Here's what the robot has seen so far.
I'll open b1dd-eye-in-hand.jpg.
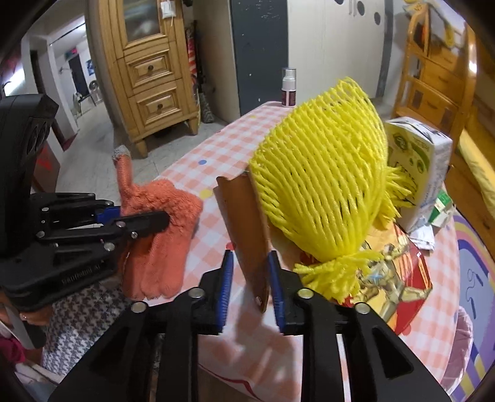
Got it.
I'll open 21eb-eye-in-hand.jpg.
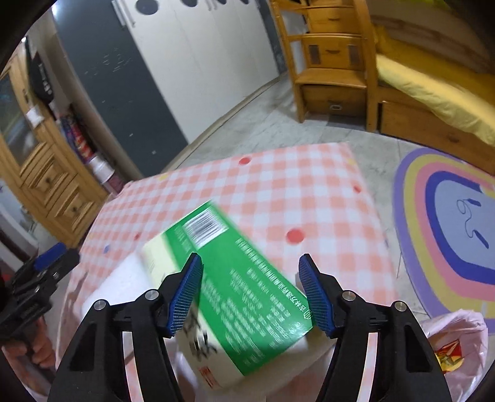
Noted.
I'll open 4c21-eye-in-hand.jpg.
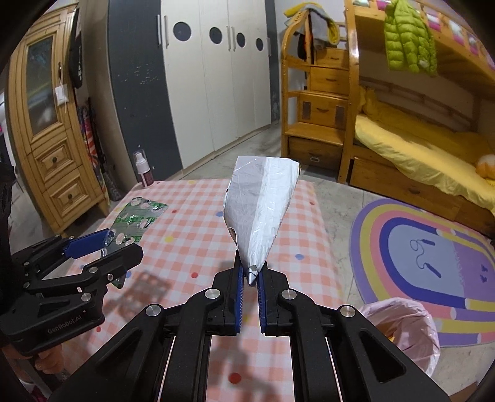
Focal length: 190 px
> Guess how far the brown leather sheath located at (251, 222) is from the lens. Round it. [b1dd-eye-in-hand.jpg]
Depth: 15 cm.
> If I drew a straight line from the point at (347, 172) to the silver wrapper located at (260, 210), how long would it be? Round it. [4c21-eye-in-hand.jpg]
Estimated: 124 cm.
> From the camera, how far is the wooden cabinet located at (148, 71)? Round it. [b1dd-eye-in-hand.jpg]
Maybe 70 cm.
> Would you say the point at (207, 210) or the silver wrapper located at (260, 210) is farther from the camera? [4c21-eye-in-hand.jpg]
It's the point at (207, 210).
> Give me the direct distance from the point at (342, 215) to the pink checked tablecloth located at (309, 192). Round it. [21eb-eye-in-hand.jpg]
Just about 4 cm.
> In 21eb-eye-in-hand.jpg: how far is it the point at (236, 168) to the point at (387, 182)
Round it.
It comes to 70 cm.
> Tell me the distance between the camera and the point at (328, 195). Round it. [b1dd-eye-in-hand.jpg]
It's roughly 12 cm from the lens.
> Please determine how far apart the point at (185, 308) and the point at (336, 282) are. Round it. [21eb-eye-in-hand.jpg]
Somewhere around 8 cm.
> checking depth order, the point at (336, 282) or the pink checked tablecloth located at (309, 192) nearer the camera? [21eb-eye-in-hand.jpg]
It looks like the point at (336, 282) is nearer.
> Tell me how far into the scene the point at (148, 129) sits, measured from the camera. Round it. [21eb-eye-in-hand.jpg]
I'd estimate 88 cm.
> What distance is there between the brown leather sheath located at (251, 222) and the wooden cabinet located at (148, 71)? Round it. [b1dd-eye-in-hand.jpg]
Around 106 cm, point to point.
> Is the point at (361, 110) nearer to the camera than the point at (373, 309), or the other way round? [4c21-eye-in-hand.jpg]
The point at (373, 309) sits closer.
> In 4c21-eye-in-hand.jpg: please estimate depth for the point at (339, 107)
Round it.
Somewhere near 117 cm.
